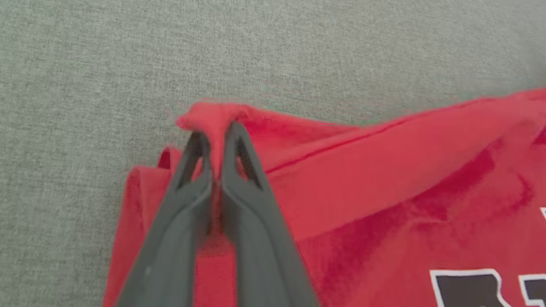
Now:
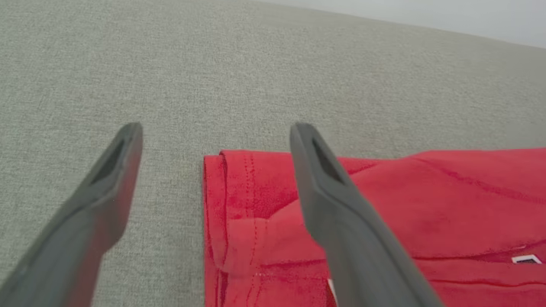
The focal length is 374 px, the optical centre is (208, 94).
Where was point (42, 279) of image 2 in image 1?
on the gripper
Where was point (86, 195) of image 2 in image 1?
on the gripper
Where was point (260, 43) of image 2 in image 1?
out of view
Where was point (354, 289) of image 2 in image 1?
on the gripper
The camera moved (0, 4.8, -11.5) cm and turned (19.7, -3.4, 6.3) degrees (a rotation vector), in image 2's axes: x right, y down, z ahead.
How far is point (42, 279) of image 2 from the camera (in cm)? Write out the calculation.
Same point in image 1: it moves with the camera, so can't triangulate
Depth ≈ 6.4 cm
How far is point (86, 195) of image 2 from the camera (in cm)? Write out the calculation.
Same point in image 1: it moves with the camera, so can't triangulate
Depth ≈ 8.3 cm
